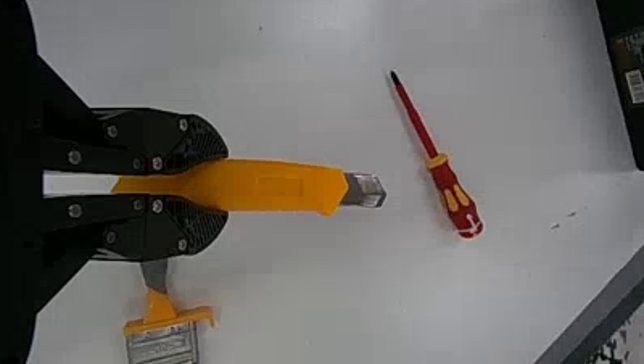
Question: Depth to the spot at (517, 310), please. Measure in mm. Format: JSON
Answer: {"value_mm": 442}

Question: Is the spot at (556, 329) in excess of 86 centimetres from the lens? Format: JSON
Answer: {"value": false}

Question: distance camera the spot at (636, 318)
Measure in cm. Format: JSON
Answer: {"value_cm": 182.3}

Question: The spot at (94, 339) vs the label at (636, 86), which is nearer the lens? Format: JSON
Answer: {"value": "spot at (94, 339)"}

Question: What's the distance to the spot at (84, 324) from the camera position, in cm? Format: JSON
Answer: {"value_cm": 27.0}

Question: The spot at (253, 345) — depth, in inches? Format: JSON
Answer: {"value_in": 12.5}

